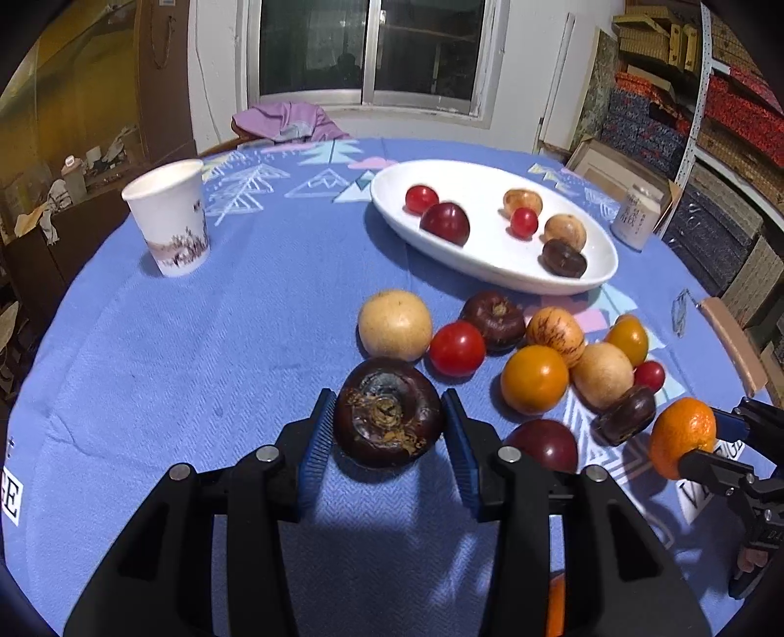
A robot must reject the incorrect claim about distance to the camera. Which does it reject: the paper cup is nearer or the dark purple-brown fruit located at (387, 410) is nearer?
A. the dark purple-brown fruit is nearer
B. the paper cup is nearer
B
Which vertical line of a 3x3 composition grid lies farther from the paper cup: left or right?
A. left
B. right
B
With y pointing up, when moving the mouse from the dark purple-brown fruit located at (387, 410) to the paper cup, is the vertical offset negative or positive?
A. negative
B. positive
B
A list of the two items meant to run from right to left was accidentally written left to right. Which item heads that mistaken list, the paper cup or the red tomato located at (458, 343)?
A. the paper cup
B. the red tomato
A
